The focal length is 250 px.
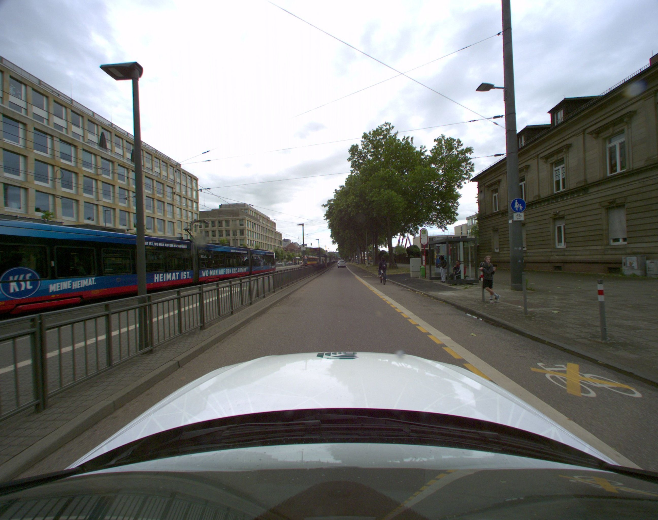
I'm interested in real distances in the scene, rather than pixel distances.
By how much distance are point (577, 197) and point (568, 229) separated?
2.02 m

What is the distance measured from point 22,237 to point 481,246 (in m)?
32.1

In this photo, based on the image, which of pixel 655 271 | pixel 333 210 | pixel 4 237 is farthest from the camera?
pixel 333 210

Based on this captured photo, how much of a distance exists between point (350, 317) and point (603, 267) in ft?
55.0

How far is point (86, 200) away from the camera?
35003mm

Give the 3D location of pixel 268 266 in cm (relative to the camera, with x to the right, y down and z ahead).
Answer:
(-964, 123, 3650)

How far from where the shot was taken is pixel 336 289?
1387 cm

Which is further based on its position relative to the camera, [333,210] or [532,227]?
[333,210]

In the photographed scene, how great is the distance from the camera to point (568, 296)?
851cm

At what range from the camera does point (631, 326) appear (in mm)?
5135

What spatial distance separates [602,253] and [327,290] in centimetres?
1599

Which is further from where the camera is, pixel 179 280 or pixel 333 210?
pixel 333 210

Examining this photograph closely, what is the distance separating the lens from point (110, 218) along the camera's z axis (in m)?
38.9

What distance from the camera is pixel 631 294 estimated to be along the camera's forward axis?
8.19 meters

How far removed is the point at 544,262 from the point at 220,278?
85.8ft

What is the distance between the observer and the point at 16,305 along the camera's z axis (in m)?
8.21

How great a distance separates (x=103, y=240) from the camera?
11353 mm

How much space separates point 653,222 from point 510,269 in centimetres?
1033

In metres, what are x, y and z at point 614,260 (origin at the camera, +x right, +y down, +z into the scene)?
(15.40, 0.09, 13.52)

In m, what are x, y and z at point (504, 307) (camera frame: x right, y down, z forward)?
(5.04, 1.42, 7.28)

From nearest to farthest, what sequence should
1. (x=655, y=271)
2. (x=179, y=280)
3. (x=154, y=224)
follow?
(x=655, y=271), (x=179, y=280), (x=154, y=224)

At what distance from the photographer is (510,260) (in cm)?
2192

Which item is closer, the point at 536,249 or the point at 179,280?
the point at 179,280
